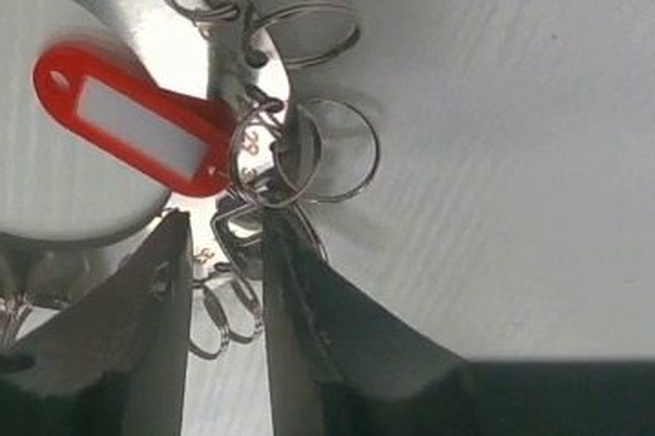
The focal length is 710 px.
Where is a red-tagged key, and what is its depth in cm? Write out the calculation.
Location: (166, 134)
Endpoints: (33, 76), (227, 159)
Apparent size = sqrt((227 - 33)^2 + (159 - 76)^2) = 211 px
Physical size ≈ 4.6 cm
Distance = focal length * physical size / apparent size = 710 * 4.6 / 211 = 15.5 cm
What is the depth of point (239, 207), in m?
0.169
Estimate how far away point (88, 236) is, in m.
0.187
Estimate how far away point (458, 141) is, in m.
0.150
